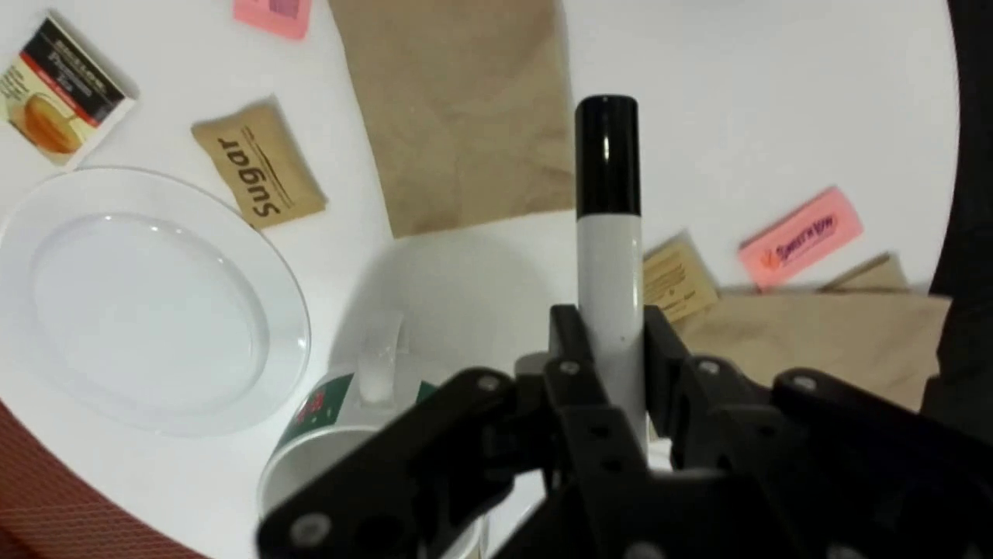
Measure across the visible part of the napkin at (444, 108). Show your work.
Physical size: about 10.4 cm
Endpoints: (363, 119), (568, 93)
Size in the image = sqrt((568 - 363)^2 + (119 - 93)^2) = 207 px
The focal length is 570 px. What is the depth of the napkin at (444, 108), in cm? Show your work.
Depth = focal length * physical size / size in the image = 570 * 10.4 / 207 = 28.6 cm
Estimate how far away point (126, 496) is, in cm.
42.6
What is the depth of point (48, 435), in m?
0.399
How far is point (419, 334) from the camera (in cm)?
35.1
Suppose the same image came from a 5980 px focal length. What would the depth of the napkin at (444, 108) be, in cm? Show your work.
Depth = focal length * physical size / size in the image = 5980 * 10.4 / 207 = 300.4 cm
